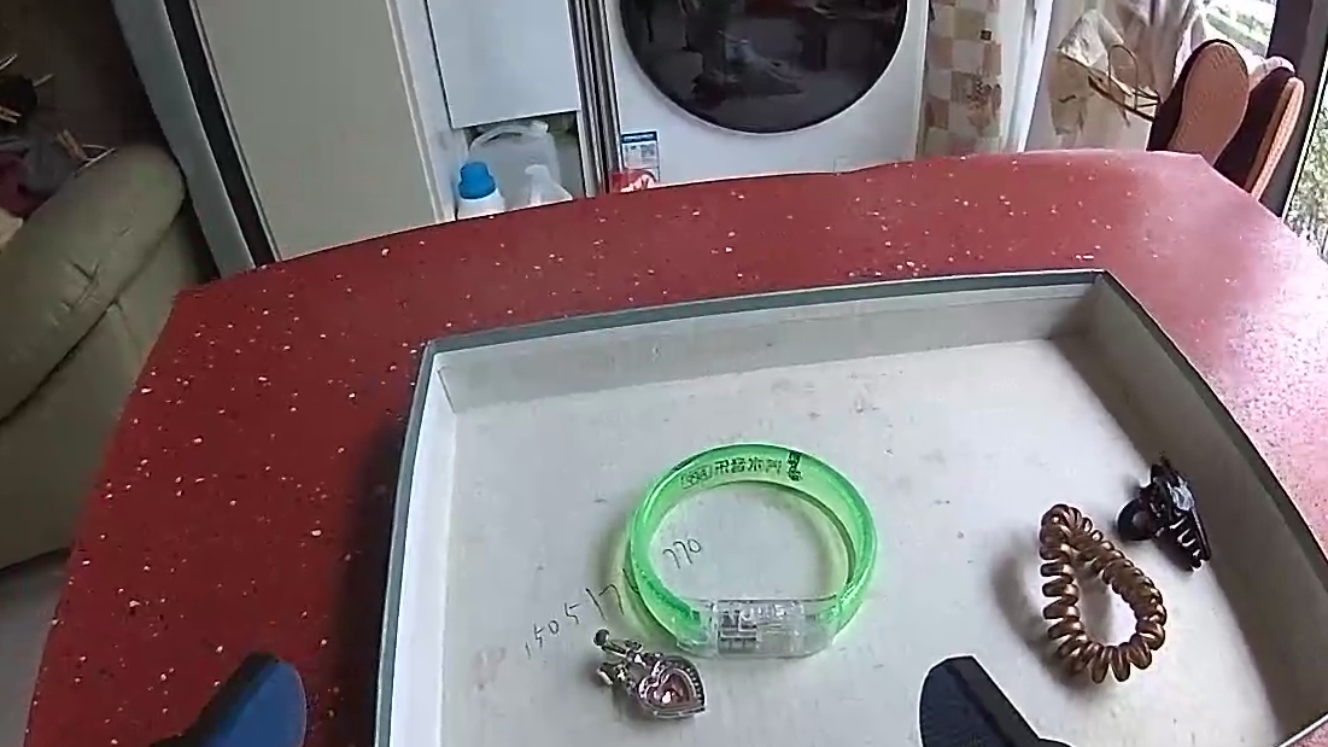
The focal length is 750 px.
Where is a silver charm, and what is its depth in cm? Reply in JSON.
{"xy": [660, 681], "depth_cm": 19.8}
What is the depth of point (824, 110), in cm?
120.1
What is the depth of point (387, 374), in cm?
32.2
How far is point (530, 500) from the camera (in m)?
0.257
